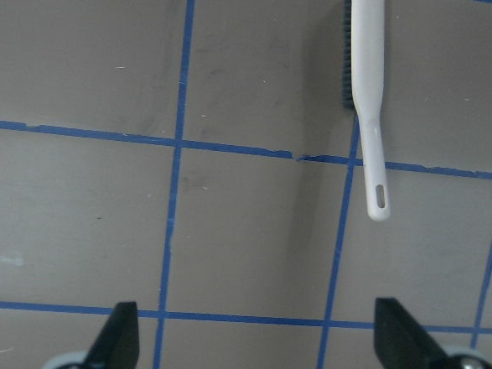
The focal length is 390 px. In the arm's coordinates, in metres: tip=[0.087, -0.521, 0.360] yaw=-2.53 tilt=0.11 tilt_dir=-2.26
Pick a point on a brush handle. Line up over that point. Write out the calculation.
Brush handle: pixel (377, 196)
Where the gripper would land: (209, 192)
Gap right in the image ≈ 0.202 m
Gap up in the image ≈ -0.003 m
Image right, in the arm's axes = (cos(yaw), sin(yaw)) = (cos(-2.53), sin(-2.53)) = (-0.819, -0.574)
Image up, in the arm's axes = (-sin(yaw), cos(yaw)) = (0.574, -0.819)
Move = gap right × image right + gap up × image up = 0.202 × (-0.819, -0.574) + (-0.003) × (0.574, -0.819) = (-0.167, -0.113) m
Target = tip + move = (0.087, -0.521) + (-0.167, -0.113) = (-0.080, -0.634) m
Length of the move = √((-0.167)² + (-0.113)²) = 0.202 m
Lined up already (within 0.02 m)? 0.202 ≥ 0.02, so no
